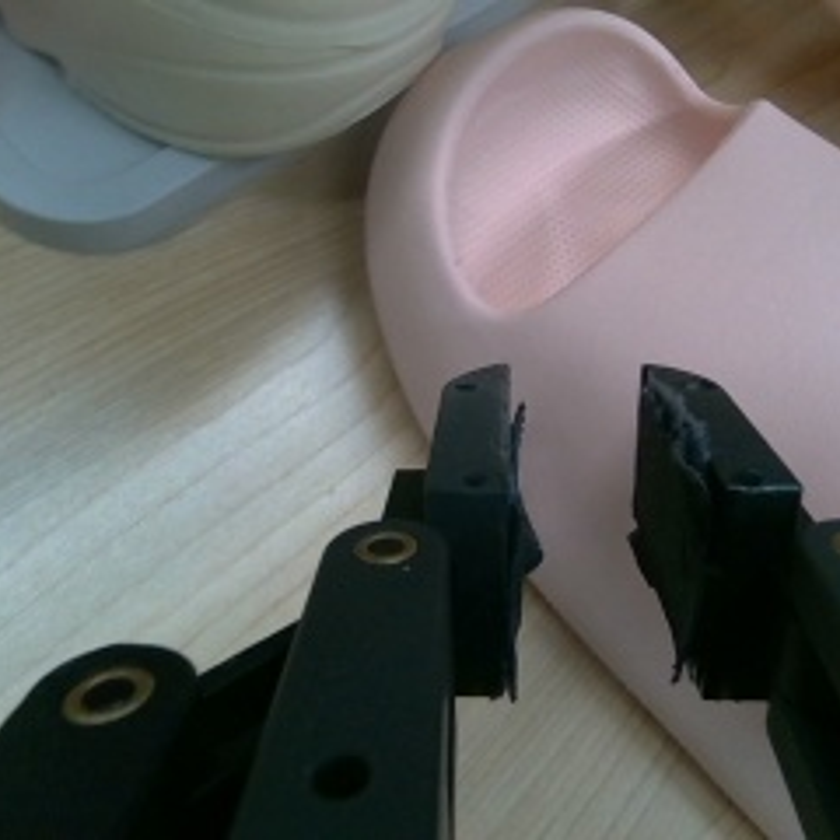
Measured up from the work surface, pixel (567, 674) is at 0.0 cm.
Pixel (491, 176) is 2.8 cm above the work surface.
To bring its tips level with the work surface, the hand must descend 6.0 cm.
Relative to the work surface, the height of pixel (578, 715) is 0.0 cm.
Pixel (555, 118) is 3.0 cm above the work surface.
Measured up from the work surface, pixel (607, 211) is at 2.5 cm.
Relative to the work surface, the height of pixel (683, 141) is 3.3 cm.
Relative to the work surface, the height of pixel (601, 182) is 2.4 cm.
